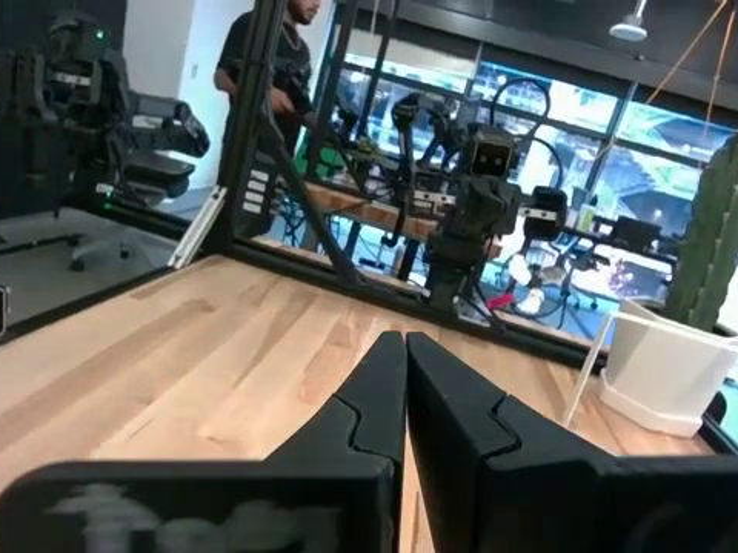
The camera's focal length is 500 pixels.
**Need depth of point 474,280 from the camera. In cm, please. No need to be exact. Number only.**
77

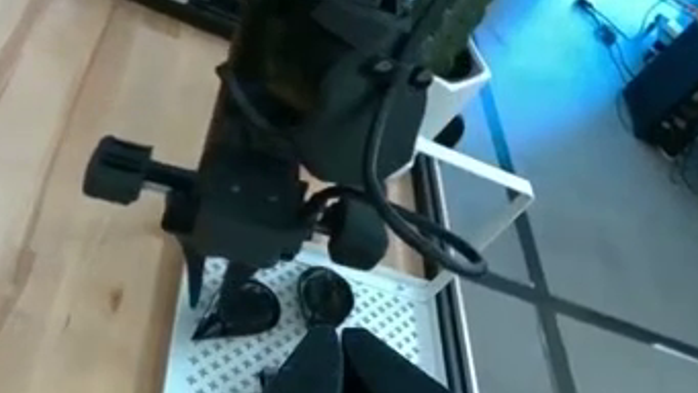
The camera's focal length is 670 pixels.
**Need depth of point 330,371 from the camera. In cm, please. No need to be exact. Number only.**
9

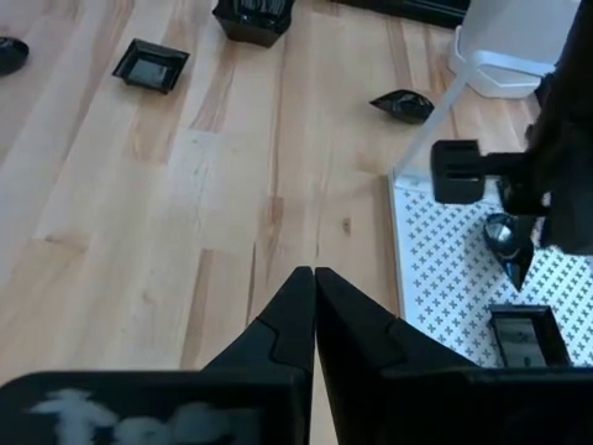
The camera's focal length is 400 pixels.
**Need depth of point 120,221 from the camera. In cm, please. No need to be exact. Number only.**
33

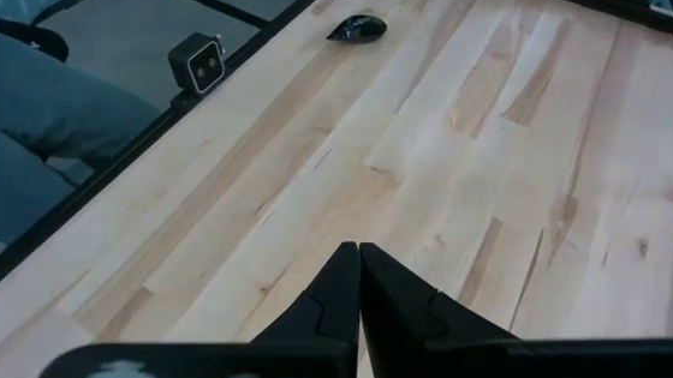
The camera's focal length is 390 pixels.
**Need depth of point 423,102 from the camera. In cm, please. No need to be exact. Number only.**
44

